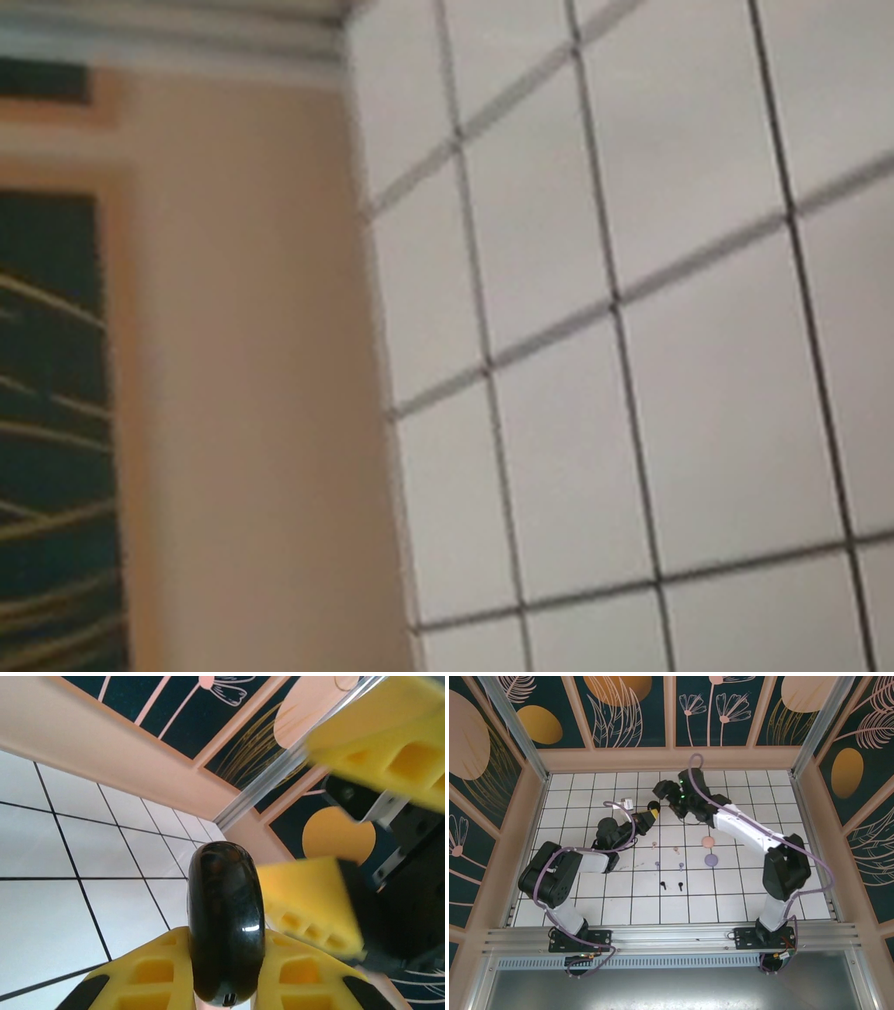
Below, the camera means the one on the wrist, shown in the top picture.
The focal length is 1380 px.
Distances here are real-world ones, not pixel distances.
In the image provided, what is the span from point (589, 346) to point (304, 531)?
0.821 feet

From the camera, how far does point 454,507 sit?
0.608m

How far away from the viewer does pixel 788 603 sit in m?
0.408

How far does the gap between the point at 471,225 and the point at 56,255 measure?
22.1 centimetres

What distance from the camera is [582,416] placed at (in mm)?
513

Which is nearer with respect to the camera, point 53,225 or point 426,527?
point 426,527

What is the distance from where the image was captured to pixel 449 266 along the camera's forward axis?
0.609 meters

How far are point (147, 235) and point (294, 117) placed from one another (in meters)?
0.106

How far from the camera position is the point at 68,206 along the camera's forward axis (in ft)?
2.318

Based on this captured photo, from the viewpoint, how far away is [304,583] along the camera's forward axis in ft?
2.297

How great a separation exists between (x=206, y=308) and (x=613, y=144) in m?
0.293

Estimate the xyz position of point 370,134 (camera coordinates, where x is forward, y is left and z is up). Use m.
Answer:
(0.684, 0.035, 0.098)

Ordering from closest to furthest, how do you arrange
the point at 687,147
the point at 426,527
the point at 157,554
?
1. the point at 687,147
2. the point at 426,527
3. the point at 157,554

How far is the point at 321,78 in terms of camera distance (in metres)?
0.776

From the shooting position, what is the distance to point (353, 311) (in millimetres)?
741

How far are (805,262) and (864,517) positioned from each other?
0.255 feet

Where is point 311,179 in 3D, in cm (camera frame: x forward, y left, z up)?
(76.1, 7.0, 8.4)

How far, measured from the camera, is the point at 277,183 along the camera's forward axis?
0.752 metres

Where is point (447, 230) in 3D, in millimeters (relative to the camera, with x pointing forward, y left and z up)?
(612, -2, 46)

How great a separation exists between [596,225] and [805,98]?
120mm

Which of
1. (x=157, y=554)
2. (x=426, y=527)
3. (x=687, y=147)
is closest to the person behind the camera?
(x=687, y=147)

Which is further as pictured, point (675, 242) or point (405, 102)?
point (405, 102)

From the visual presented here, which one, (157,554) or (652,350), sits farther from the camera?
(157,554)
